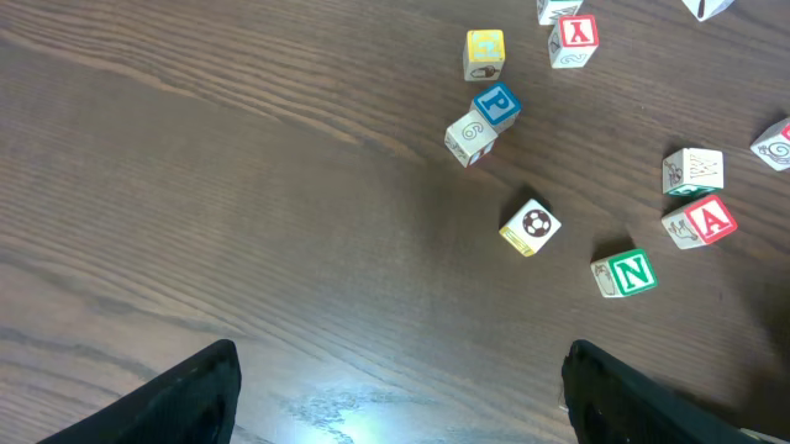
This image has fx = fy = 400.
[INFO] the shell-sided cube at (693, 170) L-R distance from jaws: 22.7 cm to the right.
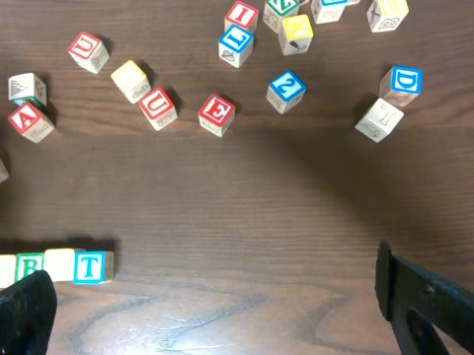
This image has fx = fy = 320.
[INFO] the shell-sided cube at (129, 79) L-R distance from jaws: 9.1 cm to the left.
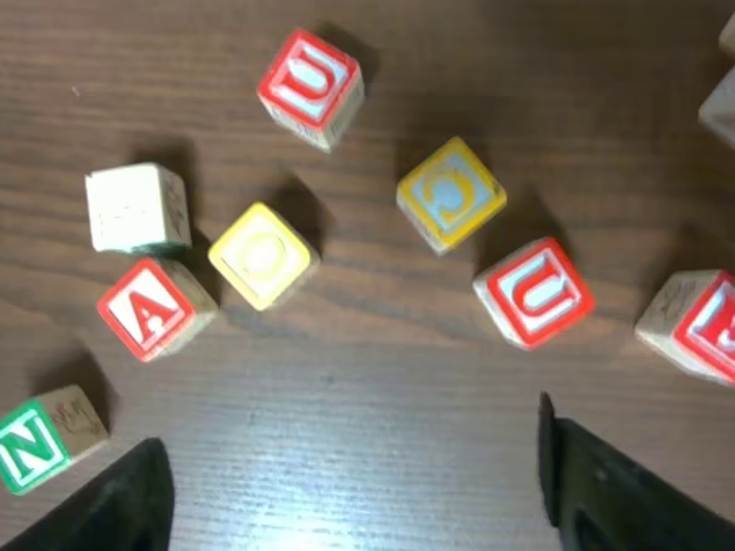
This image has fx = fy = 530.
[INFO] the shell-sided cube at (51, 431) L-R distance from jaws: 11.6 cm to the left.
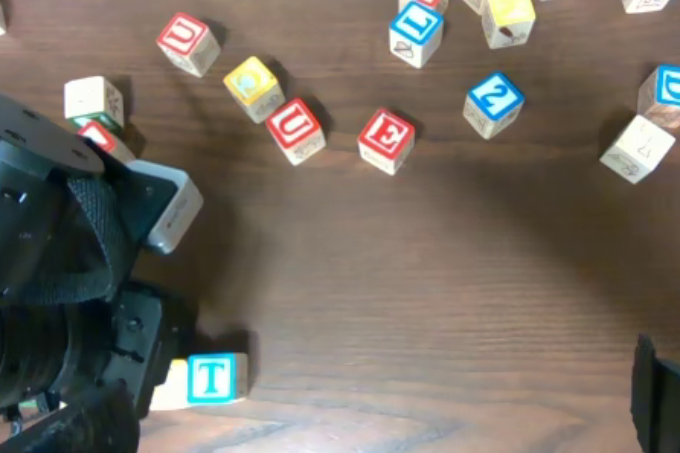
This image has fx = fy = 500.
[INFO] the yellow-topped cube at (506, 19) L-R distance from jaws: 9.5 cm to the right.
